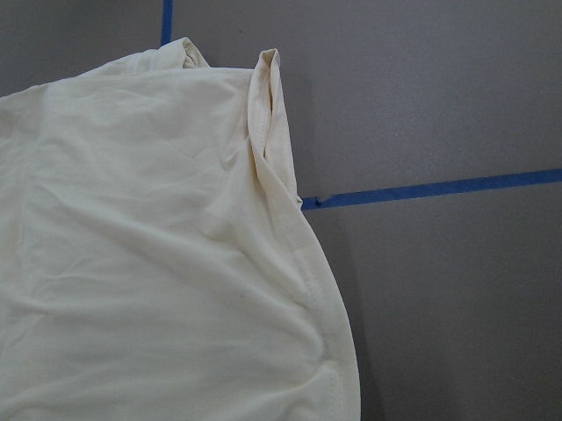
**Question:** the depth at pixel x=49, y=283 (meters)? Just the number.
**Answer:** 0.292

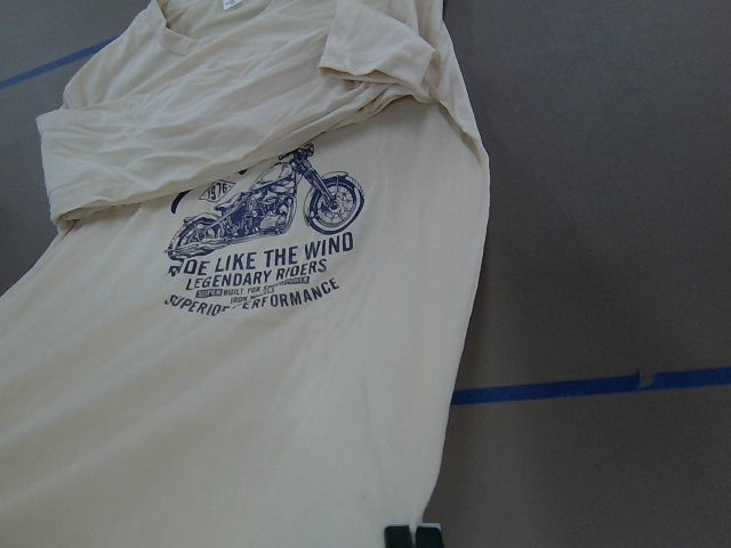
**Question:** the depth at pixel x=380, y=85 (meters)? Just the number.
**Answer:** 0.422

